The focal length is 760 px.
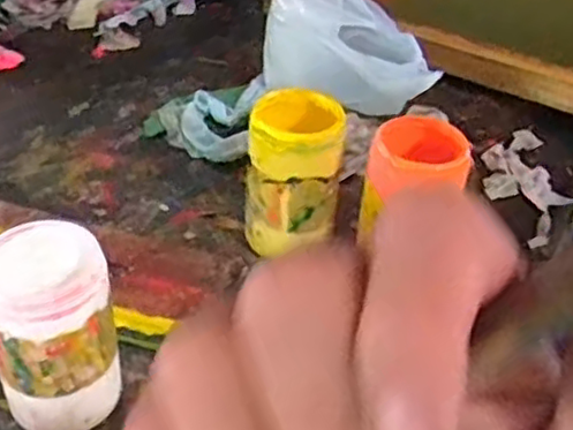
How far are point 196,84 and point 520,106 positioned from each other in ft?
1.55

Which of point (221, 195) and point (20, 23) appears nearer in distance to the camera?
point (221, 195)

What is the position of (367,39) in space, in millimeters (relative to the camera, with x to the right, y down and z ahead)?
(108, -235, 1003)

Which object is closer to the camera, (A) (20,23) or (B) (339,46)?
(B) (339,46)

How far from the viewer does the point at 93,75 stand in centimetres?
111.6

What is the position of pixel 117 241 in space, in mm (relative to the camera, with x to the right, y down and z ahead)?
(-182, 27, 824)

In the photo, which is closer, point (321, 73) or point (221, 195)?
point (221, 195)

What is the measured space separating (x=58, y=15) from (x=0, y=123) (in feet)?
0.94

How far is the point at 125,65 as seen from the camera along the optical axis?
44.16 inches

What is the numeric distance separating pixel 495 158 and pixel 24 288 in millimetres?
639

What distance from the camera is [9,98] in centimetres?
106.4

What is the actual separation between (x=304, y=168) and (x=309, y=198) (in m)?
0.04

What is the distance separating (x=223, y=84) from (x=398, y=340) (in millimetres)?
1040

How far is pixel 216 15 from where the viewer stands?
50.63 inches

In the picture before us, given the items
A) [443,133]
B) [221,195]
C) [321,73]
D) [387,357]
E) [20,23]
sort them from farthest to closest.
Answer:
[20,23] > [321,73] > [221,195] > [443,133] > [387,357]

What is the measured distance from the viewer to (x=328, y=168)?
0.75 meters

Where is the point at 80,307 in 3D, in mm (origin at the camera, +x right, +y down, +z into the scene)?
(-151, 67, 566)

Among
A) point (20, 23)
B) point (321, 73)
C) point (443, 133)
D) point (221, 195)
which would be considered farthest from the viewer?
point (20, 23)

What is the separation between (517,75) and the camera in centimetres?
106.2

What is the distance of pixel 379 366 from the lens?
138mm

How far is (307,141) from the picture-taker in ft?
2.38

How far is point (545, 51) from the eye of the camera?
1.41 meters

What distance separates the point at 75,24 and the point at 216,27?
0.23 m
